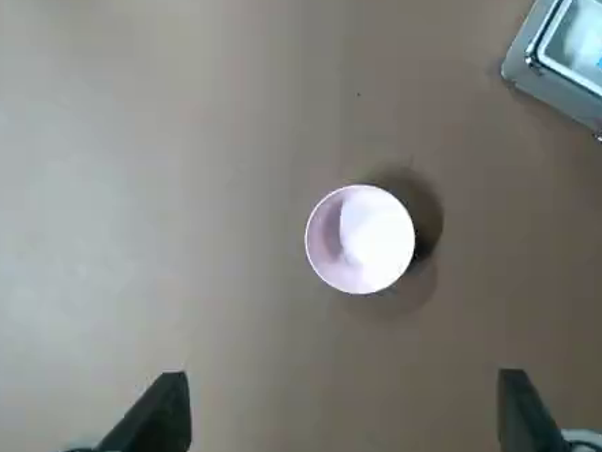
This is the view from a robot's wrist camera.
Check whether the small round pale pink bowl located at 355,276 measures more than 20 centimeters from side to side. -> nope
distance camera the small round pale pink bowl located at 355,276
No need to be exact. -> 60 centimeters
